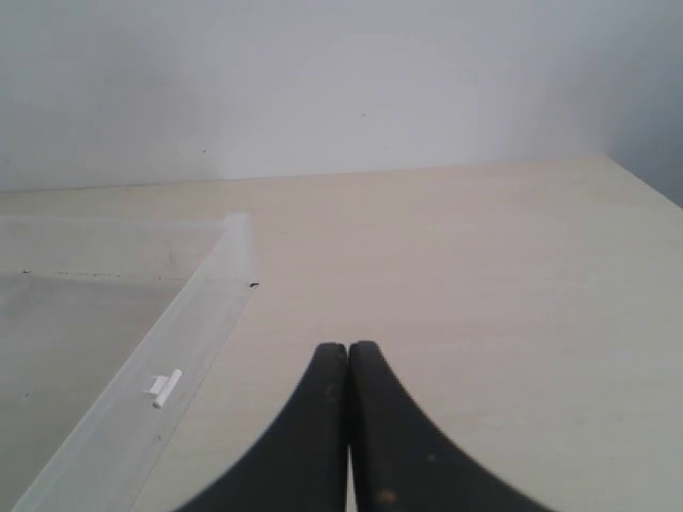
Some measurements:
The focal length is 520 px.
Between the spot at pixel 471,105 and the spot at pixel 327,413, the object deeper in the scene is the spot at pixel 471,105.
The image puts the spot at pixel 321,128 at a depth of 67.5 cm.
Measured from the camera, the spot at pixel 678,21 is 62.1 cm away.
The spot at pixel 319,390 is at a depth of 9.3 cm.
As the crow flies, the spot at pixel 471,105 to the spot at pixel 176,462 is 52.8 cm.
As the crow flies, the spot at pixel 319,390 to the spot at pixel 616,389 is 33.9 cm.
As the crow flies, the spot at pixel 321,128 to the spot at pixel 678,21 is 43.8 cm.
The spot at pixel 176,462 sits 33.1 cm from the camera.
